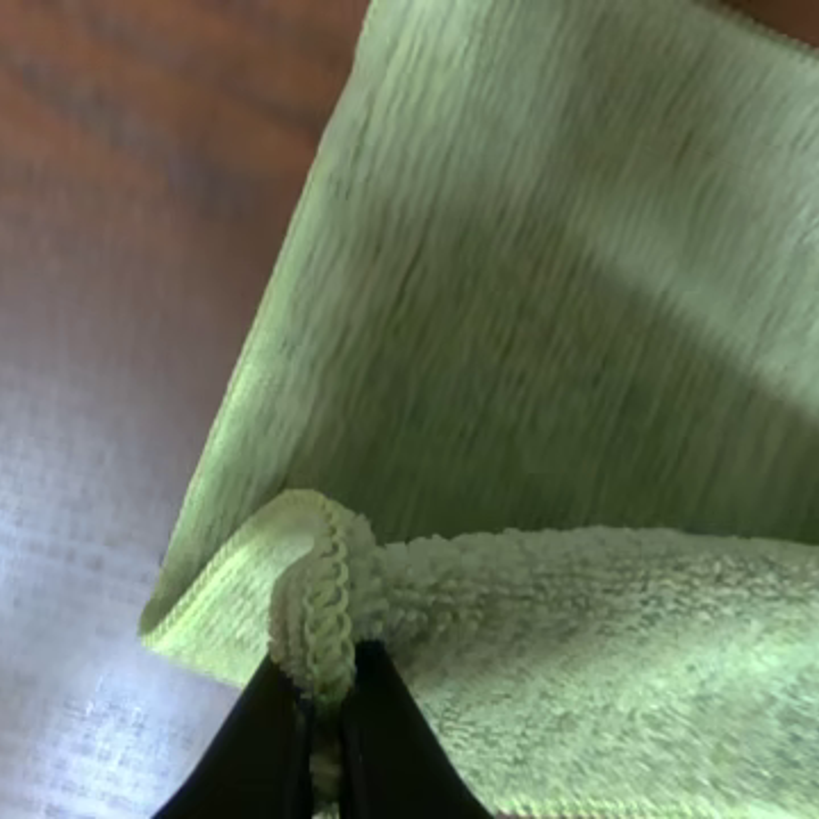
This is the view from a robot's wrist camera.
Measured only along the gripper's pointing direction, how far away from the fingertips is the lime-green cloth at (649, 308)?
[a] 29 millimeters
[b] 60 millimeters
[b]
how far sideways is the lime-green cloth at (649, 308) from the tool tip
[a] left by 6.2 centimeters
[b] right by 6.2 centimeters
[b]
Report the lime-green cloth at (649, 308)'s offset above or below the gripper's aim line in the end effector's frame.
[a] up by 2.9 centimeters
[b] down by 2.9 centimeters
[a]
